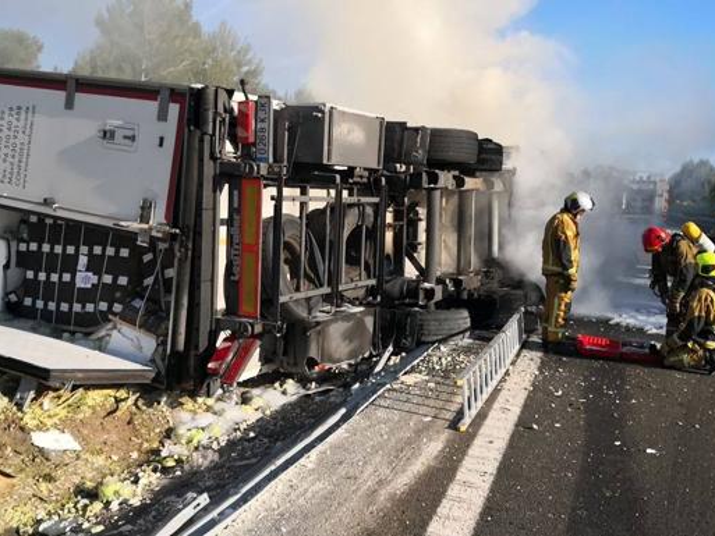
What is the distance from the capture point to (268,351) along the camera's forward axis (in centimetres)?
525

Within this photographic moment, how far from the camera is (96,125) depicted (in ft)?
16.0

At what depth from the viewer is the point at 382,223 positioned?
632 centimetres

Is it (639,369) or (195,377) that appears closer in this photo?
(195,377)

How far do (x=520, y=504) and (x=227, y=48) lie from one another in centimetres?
3015

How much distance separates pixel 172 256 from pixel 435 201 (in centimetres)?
275

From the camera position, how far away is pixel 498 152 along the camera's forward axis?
7.52 metres

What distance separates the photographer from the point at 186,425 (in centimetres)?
466

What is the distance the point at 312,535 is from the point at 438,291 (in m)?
3.91

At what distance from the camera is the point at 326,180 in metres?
5.72

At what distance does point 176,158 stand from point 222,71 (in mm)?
26852

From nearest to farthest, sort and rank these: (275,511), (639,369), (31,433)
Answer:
1. (275,511)
2. (31,433)
3. (639,369)

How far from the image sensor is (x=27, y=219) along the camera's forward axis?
17.8 feet

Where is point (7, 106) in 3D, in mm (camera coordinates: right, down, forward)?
(-2492, -1152, 5193)

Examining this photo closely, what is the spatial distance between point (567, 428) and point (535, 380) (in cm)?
117

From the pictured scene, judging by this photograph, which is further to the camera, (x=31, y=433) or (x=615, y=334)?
(x=615, y=334)

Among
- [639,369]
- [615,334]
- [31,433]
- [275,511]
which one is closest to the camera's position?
[275,511]

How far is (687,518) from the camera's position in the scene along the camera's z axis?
11.7 ft

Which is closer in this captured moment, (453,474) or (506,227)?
(453,474)

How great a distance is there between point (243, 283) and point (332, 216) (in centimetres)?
113

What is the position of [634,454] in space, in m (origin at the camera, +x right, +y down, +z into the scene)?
(1.65, 1.11, 4.41)

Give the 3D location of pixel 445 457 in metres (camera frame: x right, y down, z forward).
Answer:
(0.50, 1.07, 4.18)

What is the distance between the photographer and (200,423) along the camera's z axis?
4.70 m
